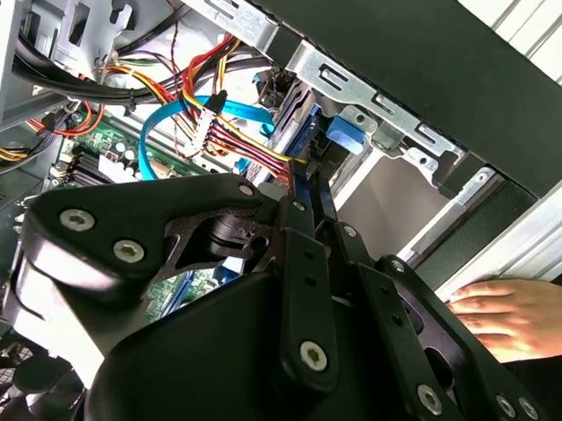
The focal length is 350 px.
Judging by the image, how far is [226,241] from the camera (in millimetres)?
110

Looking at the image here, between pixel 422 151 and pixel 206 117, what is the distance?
0.10 meters

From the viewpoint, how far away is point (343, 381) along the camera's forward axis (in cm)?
7.1

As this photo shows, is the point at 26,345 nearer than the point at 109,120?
No

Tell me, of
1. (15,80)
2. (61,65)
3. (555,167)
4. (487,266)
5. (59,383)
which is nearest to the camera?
(555,167)

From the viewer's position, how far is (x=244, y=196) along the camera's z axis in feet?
0.36

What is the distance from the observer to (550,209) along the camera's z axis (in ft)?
1.13

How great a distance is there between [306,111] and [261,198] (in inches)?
2.65

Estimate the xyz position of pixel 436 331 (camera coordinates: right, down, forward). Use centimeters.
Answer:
(4.6, 3.6, 10.0)

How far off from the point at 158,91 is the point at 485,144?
7.58 inches

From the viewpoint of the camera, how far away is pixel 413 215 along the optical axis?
0.21 m

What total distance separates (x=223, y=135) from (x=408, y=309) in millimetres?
100

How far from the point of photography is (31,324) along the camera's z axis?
77 mm

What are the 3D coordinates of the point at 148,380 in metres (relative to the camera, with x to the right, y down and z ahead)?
(-0.021, 0.027, 0.055)

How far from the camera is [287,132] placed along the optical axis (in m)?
0.17

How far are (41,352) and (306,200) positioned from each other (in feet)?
1.15

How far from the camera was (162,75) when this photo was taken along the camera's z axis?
0.28 m

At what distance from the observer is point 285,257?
3.46 inches

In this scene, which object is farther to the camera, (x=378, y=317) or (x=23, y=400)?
(x=23, y=400)

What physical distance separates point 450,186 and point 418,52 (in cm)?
6.0

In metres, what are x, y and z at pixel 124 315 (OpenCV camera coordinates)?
(-0.031, 0.022, 0.070)

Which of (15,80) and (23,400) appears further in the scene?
(23,400)

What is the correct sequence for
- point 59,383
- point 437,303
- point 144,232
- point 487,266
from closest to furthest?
point 144,232 → point 437,303 → point 59,383 → point 487,266
